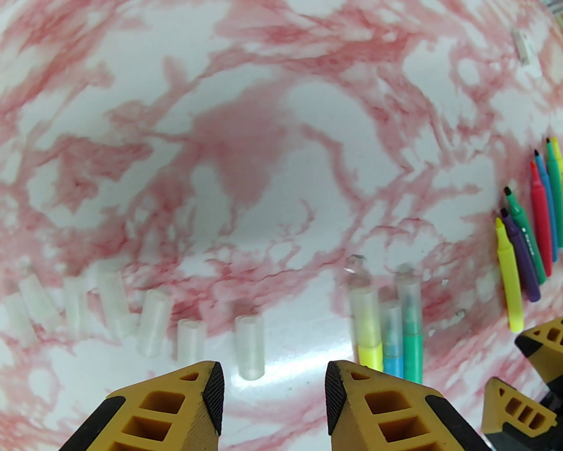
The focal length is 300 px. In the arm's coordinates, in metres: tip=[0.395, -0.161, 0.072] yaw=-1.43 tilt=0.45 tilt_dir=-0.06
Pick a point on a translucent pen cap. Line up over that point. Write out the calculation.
Translucent pen cap: at (392, 313)
Spot straight below the gripper: (245, 306)
Error right in the picture ≈ 0.087 m
Error up in the picture ≈ -0.008 m
Picture right, in the arm's axes = (cos(yaw), sin(yaw)) = (cos(-1.43), sin(-1.43)) = (0.140, -0.990)
Picture up, in the arm's axes = (-sin(yaw), cos(yaw)) = (0.990, 0.140)
Move = error right × picture right + error up × picture up = 0.087 × (0.140, -0.990) + (-0.008) × (0.990, 0.140) = (0.004, -0.087) m
Target = tip + move = (0.395, -0.161) + (0.004, -0.087) = (0.399, -0.248) m
Distance to move = √(0.004² + (-0.087)²) = 0.087 m
Lined up before moving (within 0.02 m)? 0.087 ≥ 0.02, so no
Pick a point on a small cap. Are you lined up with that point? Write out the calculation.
Small cap: at (192, 332)
Spot straight below the gripper: (245, 306)
Error right in the picture ≈ -0.029 m
Error up in the picture ≈ -0.014 m
Picture right, in the arm's axes = (cos(yaw), sin(yaw)) = (cos(-1.43), sin(-1.43)) = (0.140, -0.990)
Picture up, in the arm's axes = (-sin(yaw), cos(yaw)) = (0.990, 0.140)
Move = error right × picture right + error up × picture up = -0.029 × (0.140, -0.990) + (-0.014) × (0.990, 0.140) = (-0.018, 0.027) m
Target = tip + move = (0.395, -0.161) + (-0.018, 0.027) = (0.377, -0.134) m
Distance to move = √((-0.018)² + 0.027²) = 0.032 m
Lined up (within 0.02 m)? 0.032 ≥ 0.02, so no
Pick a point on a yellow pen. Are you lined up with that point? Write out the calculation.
Yellow pen: at (507, 259)
Spot straight below the gripper: (245, 306)
Error right in the picture ≈ 0.200 m
Error up in the picture ≈ 0.019 m
Picture right, in the arm's axes = (cos(yaw), sin(yaw)) = (cos(-1.43), sin(-1.43)) = (0.140, -0.990)
Picture up, in the arm's axes = (-sin(yaw), cos(yaw)) = (0.990, 0.140)
Move = error right × picture right + error up × picture up = 0.200 × (0.140, -0.990) + 0.019 × (0.990, 0.140) = (0.047, -0.195) m
Target = tip + move = (0.395, -0.161) + (0.047, -0.195) = (0.442, -0.356) m
Distance to move = √(0.047² + (-0.195)²) = 0.201 m
Lined up (within 0.02 m)? 0.201 ≥ 0.02, so no
